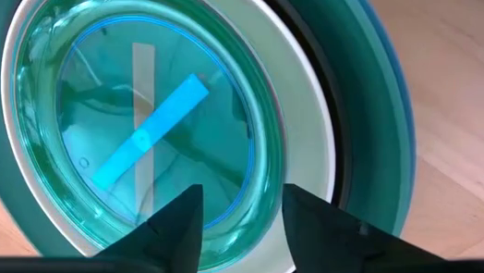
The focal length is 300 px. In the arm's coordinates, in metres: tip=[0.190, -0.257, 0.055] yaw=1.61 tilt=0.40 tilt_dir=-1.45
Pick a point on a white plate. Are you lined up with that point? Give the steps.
White plate: pixel (308, 105)
Where the gripper would land: (262, 161)
Offset right in the image ≈ 0.017 m
Offset up in the image ≈ 0.029 m
Image right, in the arm's axes = (cos(yaw), sin(yaw)) = (cos(1.61), sin(1.61)) = (-0.039, 0.999)
Image up, in the arm's axes = (-sin(yaw), cos(yaw)) = (-0.999, -0.039)
Move = offset right × image right + offset up × image up = 0.017 × (-0.039, 0.999) + 0.029 × (-0.999, -0.039) = (-0.030, 0.016) m
Goal = tip + move = (0.190, -0.257) + (-0.030, 0.016) = (0.160, -0.241) m
Distance to move = √((-0.030)² + 0.016²) = 0.034 m
Lined up (within 0.02 m)? 0.034 ≥ 0.02, so no
